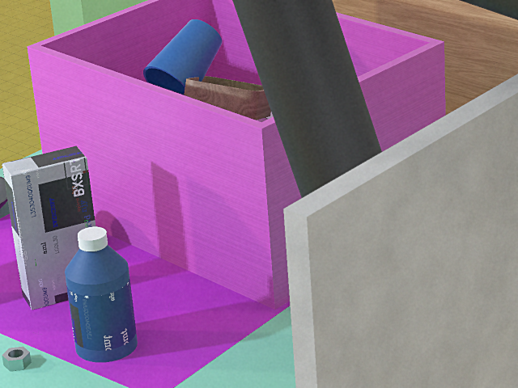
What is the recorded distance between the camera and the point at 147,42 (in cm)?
205.2

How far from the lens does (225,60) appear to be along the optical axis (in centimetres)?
213.0

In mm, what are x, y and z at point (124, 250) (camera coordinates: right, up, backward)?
(-161, -67, -1914)

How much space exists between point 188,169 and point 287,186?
127 millimetres

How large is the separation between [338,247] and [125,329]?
655mm

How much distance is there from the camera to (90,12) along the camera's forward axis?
3.40 m

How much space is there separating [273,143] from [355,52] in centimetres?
30.2

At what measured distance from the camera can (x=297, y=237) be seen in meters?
1.05

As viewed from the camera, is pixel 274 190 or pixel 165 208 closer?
pixel 274 190

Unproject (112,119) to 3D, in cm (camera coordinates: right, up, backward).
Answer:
(-16.9, 8.7, -185.5)

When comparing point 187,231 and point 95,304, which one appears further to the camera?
point 187,231

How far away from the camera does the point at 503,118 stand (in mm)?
1186

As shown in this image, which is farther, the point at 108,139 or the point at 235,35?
the point at 235,35

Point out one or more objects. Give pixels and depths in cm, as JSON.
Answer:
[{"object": "tray", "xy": [230, 96], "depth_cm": 183.8}, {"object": "bottle", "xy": [100, 300], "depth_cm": 165.9}]

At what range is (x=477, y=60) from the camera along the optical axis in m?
2.10

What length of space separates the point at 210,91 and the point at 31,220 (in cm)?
25.8

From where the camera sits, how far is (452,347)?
3.989 feet

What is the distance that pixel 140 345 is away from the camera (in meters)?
1.72
